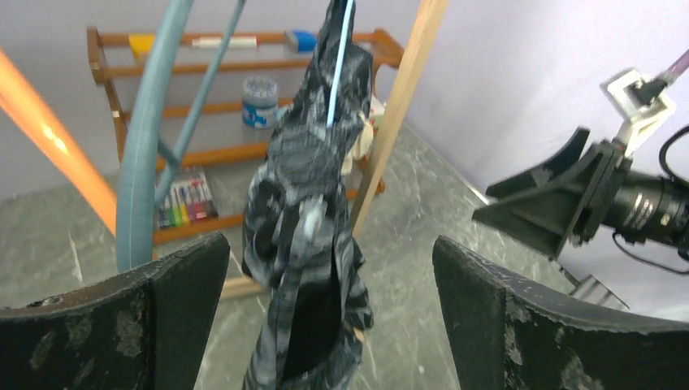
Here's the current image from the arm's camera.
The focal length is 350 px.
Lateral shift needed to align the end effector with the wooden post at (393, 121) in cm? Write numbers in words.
six centimetres right
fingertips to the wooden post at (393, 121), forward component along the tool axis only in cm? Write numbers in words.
twenty-four centimetres
